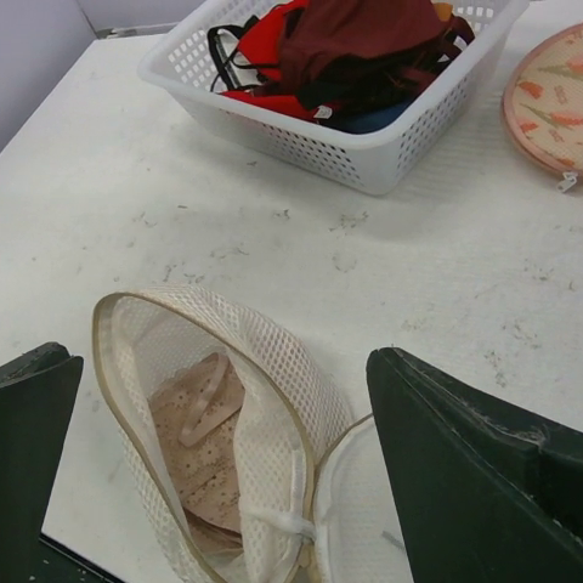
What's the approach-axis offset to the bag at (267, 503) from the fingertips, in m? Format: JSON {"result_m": 0.016}
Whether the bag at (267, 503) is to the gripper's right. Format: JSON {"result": true}
